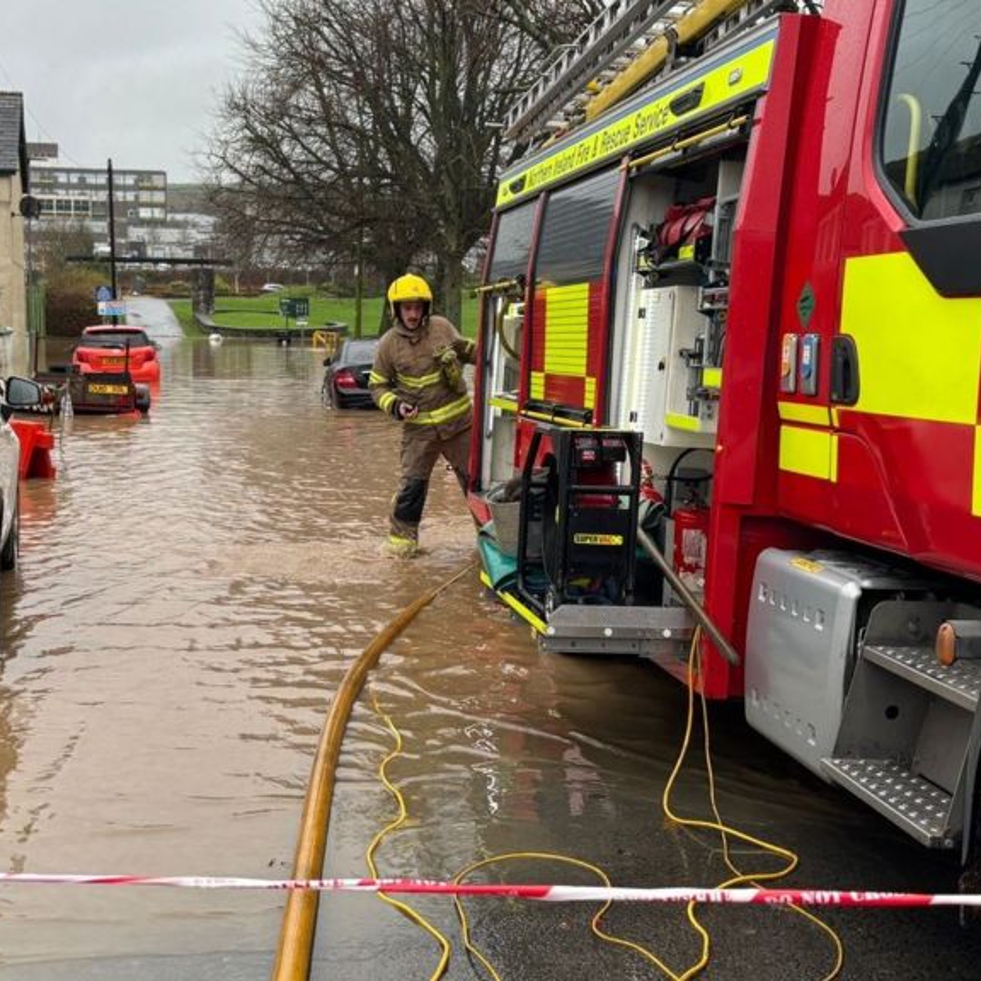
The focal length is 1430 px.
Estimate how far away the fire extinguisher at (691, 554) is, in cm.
521.9
